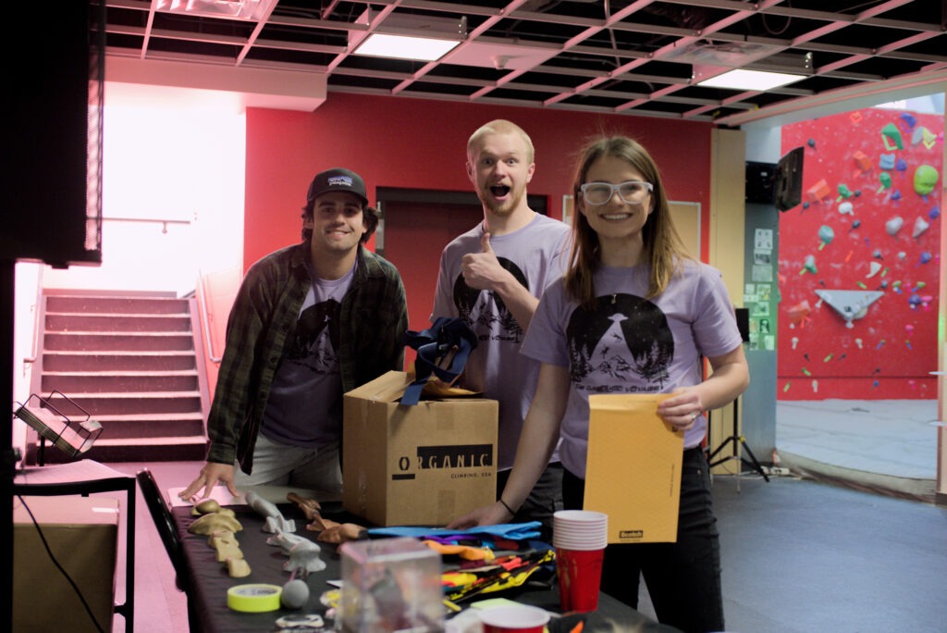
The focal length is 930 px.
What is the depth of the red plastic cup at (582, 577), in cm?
141.6
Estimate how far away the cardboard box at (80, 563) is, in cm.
214.1
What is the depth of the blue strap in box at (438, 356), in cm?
218.0
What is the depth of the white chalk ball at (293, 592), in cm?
143.8
